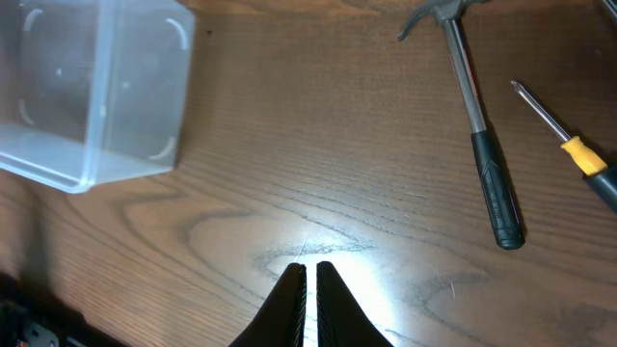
closest between pixel (x=586, y=196) and pixel (x=239, y=108): pixel (x=586, y=196)
pixel (x=530, y=25) distance from viewpoint: 20.4cm
line length pixel (x=118, y=160) to pixel (x=586, y=196): 34.6cm
